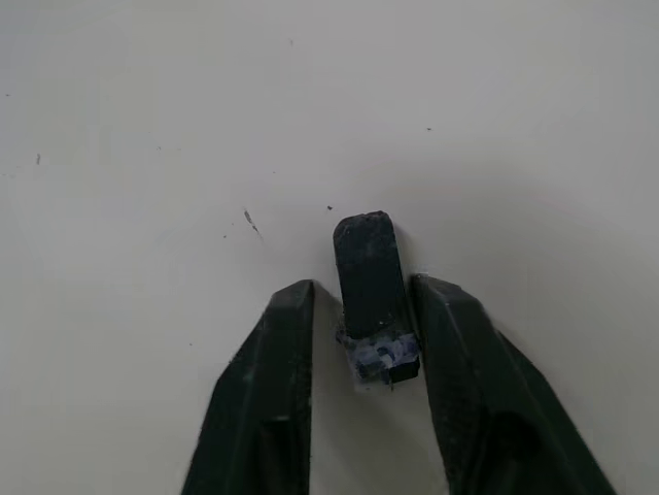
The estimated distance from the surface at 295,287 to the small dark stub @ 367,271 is 17 millimetres.
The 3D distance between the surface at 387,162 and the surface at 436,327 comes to 52 millimetres.
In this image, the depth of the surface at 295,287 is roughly 93 millimetres.
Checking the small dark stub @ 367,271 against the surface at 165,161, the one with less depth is the small dark stub @ 367,271.
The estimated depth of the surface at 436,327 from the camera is 80 millimetres.
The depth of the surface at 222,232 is 113 millimetres.
